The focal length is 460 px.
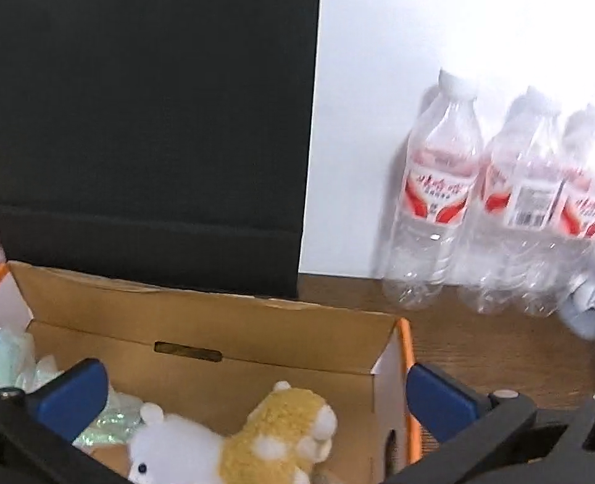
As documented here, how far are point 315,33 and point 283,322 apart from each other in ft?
0.674

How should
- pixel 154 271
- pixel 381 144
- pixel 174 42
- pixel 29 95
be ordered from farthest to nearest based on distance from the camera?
pixel 381 144
pixel 154 271
pixel 29 95
pixel 174 42

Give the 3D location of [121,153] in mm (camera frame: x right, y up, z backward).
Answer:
(-115, 59, -285)

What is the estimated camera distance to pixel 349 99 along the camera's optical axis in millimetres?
381

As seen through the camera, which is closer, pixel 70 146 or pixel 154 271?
pixel 70 146

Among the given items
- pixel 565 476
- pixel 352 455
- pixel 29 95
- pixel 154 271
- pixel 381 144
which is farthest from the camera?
pixel 381 144

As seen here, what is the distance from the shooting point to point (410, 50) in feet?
1.148

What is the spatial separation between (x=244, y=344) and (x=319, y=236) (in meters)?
0.151

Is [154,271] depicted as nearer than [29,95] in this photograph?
No

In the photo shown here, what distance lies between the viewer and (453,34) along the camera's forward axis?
338 millimetres

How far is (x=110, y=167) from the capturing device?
29.2cm

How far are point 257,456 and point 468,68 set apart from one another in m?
0.338

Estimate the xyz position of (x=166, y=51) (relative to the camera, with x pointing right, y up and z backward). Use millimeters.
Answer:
(-75, 112, -245)

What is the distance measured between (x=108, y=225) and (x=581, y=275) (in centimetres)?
46.1

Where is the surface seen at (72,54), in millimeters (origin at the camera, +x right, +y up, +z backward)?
(-139, 120, -247)

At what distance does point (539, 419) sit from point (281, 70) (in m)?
0.220

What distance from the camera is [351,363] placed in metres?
0.363

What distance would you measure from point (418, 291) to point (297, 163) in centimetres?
23.2

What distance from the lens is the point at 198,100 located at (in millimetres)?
261

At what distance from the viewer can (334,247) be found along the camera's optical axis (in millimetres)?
473

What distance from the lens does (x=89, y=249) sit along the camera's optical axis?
13.07 inches

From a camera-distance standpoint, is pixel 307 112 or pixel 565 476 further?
pixel 307 112

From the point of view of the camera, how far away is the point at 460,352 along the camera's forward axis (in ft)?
1.313
